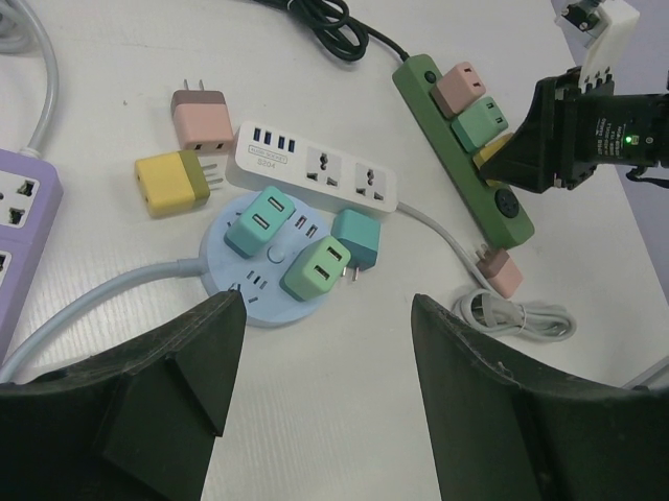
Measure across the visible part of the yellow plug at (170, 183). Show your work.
True size ≈ 4.7 cm
Edges: (140, 190), (204, 176)
Size in pixels = √((204 - 140)² + (190 - 176)²) = 66 px
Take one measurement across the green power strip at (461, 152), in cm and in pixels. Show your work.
True size ≈ 23.9 cm
Edges: (406, 61), (517, 244)
Size in pixels = √((517 - 406)² + (244 - 61)²) = 214 px
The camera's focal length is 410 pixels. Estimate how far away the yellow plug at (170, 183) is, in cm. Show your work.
Distance = focal length × true size / size in pixels = 410 × 4.7 / 66 = 29.2 cm
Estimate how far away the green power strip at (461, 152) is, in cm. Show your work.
Distance = focal length × true size / size in pixels = 410 × 23.9 / 214 = 45.8 cm
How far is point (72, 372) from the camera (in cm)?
7.6
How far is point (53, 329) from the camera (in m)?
0.257
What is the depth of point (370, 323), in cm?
37.9
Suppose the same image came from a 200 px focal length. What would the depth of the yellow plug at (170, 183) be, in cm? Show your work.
Distance = focal length × true size / size in pixels = 200 × 4.7 / 66 = 14.2 cm
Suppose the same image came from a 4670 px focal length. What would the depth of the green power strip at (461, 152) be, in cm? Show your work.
Distance = focal length × true size / size in pixels = 4670 × 23.9 / 214 = 521.6 cm
